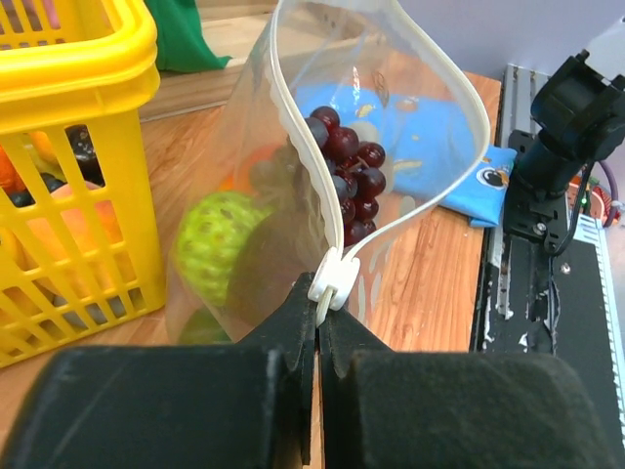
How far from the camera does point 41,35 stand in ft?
1.17

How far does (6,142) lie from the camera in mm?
142

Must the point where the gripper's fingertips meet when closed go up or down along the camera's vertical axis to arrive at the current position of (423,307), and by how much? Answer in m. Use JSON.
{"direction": "down", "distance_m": 0.047}

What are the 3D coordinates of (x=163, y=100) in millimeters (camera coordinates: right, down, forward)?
(-191, -170, 466)

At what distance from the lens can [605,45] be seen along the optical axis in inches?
14.29

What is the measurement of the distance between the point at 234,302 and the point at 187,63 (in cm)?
32.7

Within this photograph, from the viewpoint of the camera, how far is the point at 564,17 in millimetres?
604

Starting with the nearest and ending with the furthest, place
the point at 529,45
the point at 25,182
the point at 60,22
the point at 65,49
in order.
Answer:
the point at 65,49 < the point at 25,182 < the point at 60,22 < the point at 529,45

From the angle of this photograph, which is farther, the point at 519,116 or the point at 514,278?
the point at 519,116

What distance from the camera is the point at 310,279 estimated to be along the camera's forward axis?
0.13 metres

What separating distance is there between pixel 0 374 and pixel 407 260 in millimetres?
357

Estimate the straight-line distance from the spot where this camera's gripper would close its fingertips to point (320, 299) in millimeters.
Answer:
43

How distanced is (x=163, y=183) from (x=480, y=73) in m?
0.61

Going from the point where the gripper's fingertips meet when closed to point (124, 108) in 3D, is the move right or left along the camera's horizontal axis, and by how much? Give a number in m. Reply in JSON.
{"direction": "left", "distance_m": 0.074}

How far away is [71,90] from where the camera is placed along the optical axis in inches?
5.12

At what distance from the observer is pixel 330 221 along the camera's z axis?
0.374 feet

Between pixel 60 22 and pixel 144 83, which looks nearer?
pixel 144 83

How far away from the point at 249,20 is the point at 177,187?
0.41 m

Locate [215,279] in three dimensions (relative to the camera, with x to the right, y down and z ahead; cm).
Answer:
(-5.9, 2.4, 21.7)

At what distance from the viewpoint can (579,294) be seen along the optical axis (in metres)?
0.39

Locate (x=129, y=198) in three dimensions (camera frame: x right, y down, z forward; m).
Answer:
(-0.100, -0.021, 0.201)

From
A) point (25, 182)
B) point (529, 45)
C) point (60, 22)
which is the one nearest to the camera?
point (25, 182)

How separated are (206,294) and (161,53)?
0.969 feet

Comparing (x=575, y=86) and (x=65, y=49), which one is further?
(x=575, y=86)

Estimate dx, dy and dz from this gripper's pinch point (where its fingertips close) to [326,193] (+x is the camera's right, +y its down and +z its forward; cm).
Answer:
(0.3, -3.2, -3.3)

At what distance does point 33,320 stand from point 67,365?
0.27 meters

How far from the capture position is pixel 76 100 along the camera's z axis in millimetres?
135
